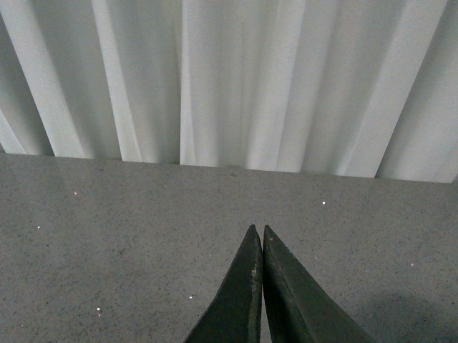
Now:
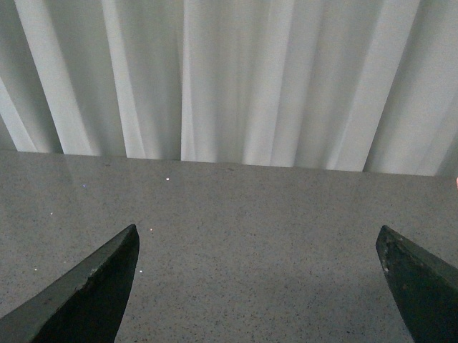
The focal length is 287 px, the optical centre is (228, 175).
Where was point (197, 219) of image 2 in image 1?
[196, 234]
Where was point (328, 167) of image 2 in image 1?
[338, 173]
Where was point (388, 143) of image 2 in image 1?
[404, 148]
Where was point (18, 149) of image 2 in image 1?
[6, 151]
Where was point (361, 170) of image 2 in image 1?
[373, 176]
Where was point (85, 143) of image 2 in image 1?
[77, 145]
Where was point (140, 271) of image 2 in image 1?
[134, 297]
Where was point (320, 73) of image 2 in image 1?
[333, 73]
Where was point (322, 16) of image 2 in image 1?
[338, 9]
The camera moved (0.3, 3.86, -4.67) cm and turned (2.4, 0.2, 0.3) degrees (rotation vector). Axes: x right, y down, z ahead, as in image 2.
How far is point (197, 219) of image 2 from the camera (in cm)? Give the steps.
Match in image 1: (196, 234)
Lens distortion: small
Without the rotation = (196, 234) rotated by (-2.4, -0.2, -0.3) degrees = (195, 247)
Disparity in y = 247 − 219 = 28 px
Pixels from centre = 247 − 175 = 72 px
Depth = (focal length × move down − pixels from centre × move ahead) ÷ disparity = (287 × 3.86 − 72 × (-4.67)) ÷ 28 = (1107.82 − (-336.24)) ÷ 28 = 1444.06 ÷ 28 = 51.6 cm
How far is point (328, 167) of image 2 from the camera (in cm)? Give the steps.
Match in image 1: (338, 173)
Lens distortion: small
Without the rotation = (338, 173) rotated by (-2.4, -0.2, -0.3) degrees = (337, 184)
Disparity in y = 184 − 167 = 17 px
Pixels from centre = 184 − 175 = 9 px
Depth = (focal length × move down − pixels from centre × move ahead) ÷ disparity = (287 × 3.86 − 9 × (-4.67)) ÷ 17 = (1107.82 − (-42.03)) ÷ 17 = 1149.85 ÷ 17 = 67.6 cm
